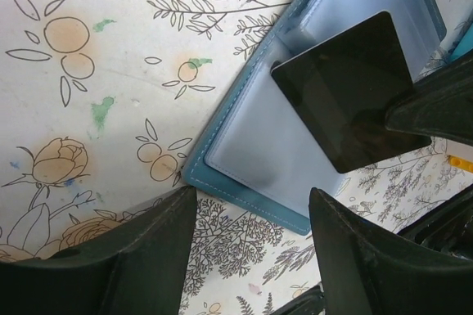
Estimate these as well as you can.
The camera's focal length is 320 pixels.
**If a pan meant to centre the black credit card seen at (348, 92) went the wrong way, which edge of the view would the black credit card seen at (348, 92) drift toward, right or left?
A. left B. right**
B

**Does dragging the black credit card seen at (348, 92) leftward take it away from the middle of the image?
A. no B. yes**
A

